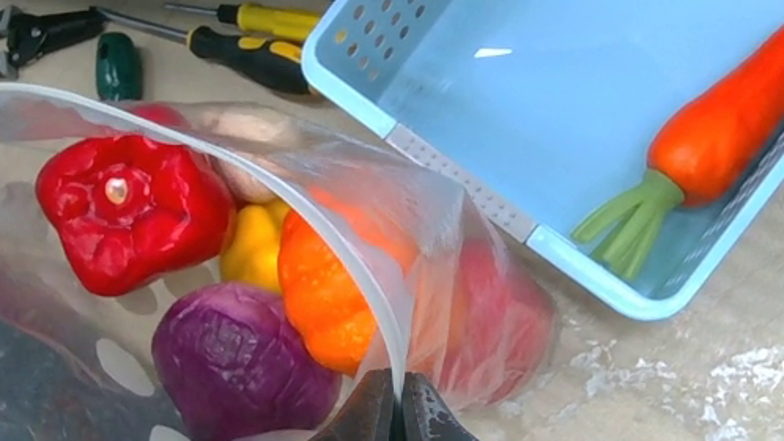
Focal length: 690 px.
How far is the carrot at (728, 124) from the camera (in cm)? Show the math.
True size ≈ 3.7 cm
Endpoints: (701, 96), (757, 153)
Apparent size = sqrt((757 - 701)^2 + (153 - 96)^2) = 80 px
Distance from the camera = focal length * true size / apparent size = 690 * 3.7 / 80 = 31.9 cm
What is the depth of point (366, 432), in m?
0.100
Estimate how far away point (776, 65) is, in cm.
32.5
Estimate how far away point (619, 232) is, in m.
0.323
